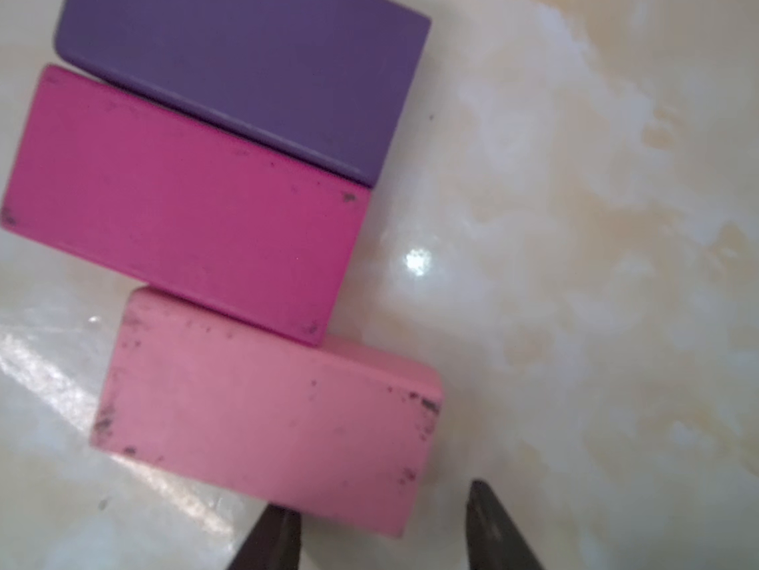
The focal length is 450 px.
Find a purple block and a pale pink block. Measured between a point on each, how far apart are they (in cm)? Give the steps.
Purple block: at (199, 21), depth ≈ 7.8 cm
Pale pink block: at (301, 427), depth ≈ 7.8 cm
Difference in the image plane ≈ 6.8 cm
Depth difference = 7.8 − 7.8 = 0.0 cm
Straight-line distance = √(difference in the image plane² + depth difference²) = √(6.8² + 0.0²) = 6.8 cm
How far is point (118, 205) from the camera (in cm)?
7.7
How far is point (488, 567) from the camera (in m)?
0.080
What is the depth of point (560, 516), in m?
0.102
